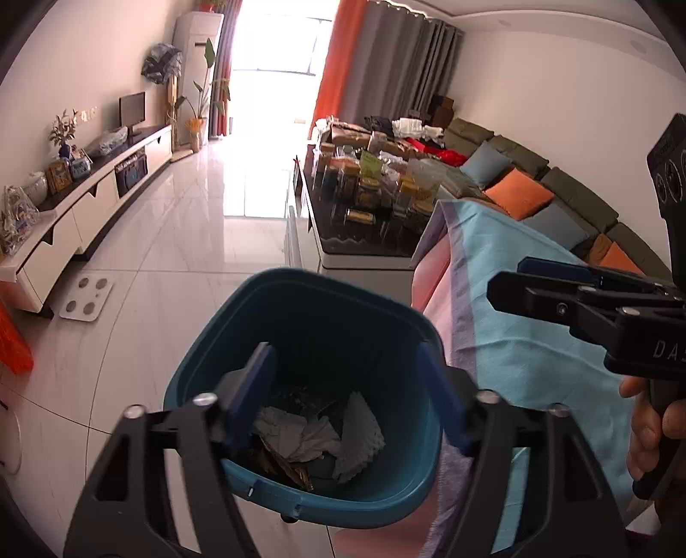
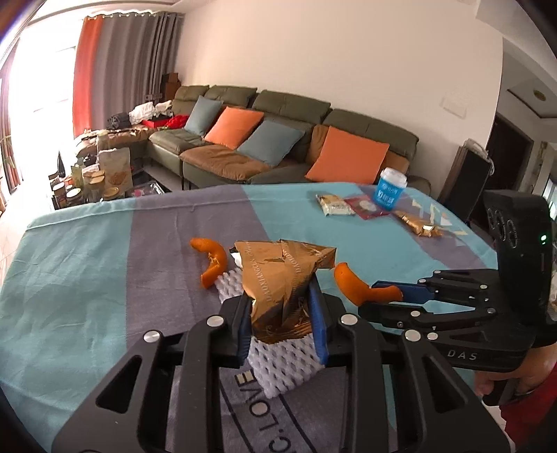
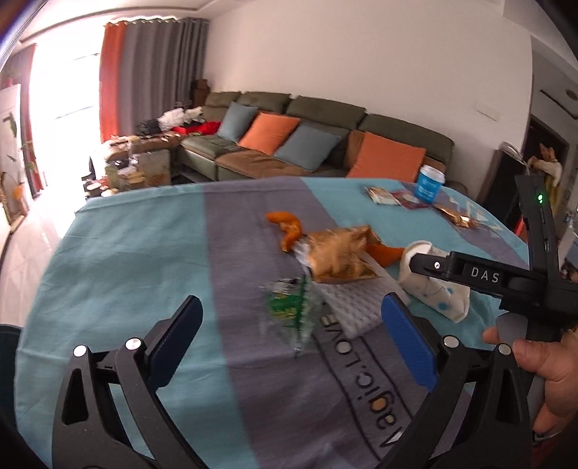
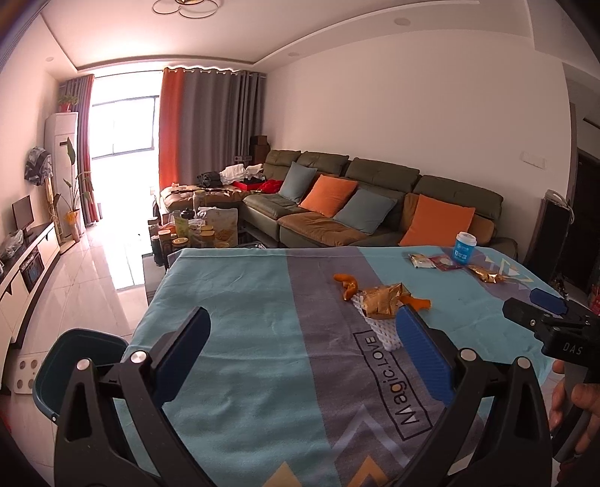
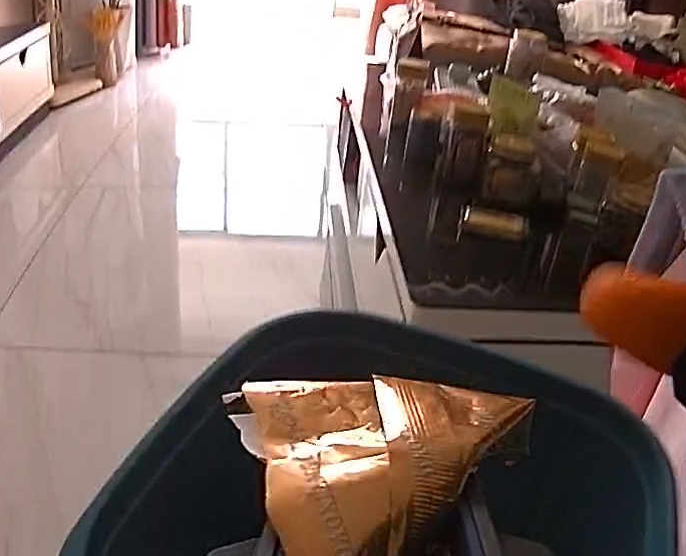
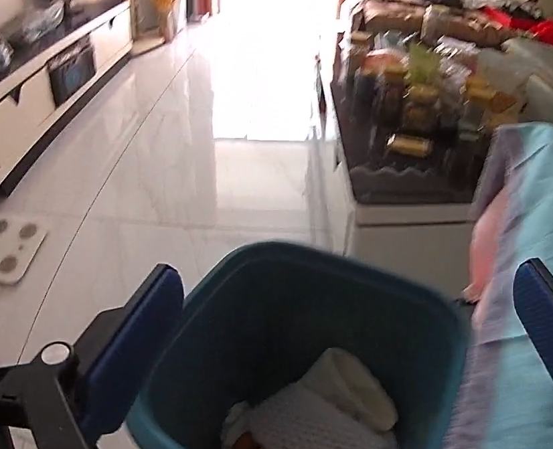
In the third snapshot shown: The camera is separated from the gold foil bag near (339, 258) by 0.2 m.
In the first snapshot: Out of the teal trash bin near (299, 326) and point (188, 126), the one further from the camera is point (188, 126).
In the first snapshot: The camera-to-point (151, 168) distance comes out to 1.7 m.
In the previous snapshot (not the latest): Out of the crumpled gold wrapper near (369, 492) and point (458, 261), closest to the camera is the crumpled gold wrapper near (369, 492).
